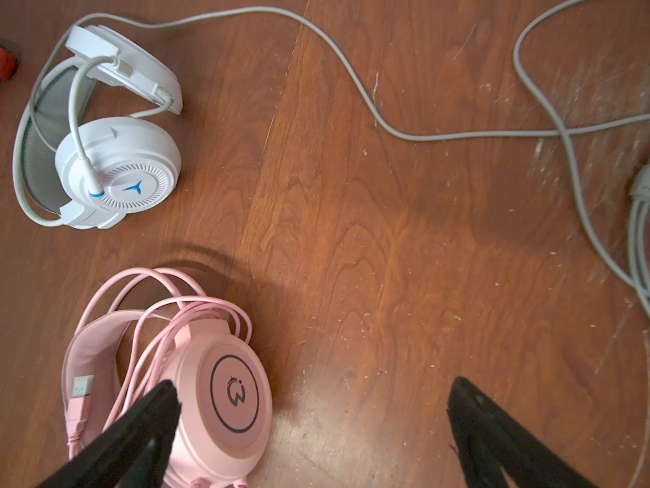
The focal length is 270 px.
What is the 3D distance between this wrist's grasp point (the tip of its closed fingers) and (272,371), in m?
0.180

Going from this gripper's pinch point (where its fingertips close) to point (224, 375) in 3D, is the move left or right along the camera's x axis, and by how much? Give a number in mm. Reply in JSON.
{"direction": "left", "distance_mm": 71}

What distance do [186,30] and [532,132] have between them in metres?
0.384

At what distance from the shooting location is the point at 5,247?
340mm

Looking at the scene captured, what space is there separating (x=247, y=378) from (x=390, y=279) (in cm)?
14.4

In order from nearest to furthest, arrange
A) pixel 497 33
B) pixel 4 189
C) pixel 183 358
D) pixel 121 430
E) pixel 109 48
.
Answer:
pixel 121 430, pixel 183 358, pixel 109 48, pixel 497 33, pixel 4 189

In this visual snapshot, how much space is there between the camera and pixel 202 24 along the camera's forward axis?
0.315 meters

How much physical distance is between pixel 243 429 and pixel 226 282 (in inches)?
4.96

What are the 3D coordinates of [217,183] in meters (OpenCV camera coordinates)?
(-0.118, -0.062, 0.290)

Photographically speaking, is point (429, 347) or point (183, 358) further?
point (429, 347)

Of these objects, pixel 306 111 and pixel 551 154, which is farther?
pixel 306 111

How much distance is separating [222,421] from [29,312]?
328 millimetres

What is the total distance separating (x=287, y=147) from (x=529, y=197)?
0.724ft

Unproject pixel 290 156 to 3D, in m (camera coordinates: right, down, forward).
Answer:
(-0.036, -0.084, 0.277)

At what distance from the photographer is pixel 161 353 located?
192 millimetres

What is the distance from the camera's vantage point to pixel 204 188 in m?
0.292

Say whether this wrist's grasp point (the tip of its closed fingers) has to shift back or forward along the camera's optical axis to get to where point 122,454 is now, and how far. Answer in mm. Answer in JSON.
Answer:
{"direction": "back", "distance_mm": 32}

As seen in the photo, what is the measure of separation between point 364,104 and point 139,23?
1.038 feet

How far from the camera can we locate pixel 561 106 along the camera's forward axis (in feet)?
0.776

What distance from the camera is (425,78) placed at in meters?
0.260

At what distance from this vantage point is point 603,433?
21.1 cm

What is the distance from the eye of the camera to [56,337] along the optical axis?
0.310 metres

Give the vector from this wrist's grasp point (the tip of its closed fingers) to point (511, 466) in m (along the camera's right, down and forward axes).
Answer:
(0.053, 0.004, -0.023)

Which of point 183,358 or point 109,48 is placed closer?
point 183,358

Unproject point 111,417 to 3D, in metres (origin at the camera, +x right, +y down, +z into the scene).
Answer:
(-0.164, 0.125, 0.205)

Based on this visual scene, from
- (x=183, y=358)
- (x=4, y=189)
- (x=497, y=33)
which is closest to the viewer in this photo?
(x=183, y=358)

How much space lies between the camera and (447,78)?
0.256 meters
